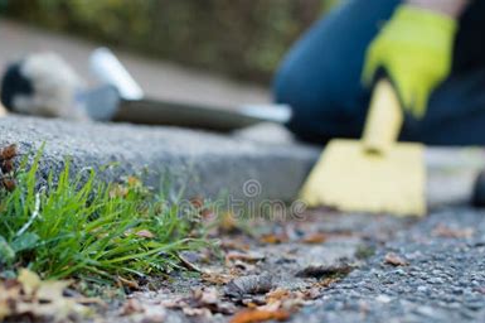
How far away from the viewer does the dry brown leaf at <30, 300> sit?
I'd say 0.829 m.

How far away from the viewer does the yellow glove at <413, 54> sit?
I'd say 1.567 m.

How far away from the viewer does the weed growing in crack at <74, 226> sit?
I'd say 0.911 m.

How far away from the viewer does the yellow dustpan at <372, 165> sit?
I'd say 1.512 m.

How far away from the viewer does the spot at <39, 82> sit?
I'd say 1.450 m.

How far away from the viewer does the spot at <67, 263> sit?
I'd say 0.893 m.

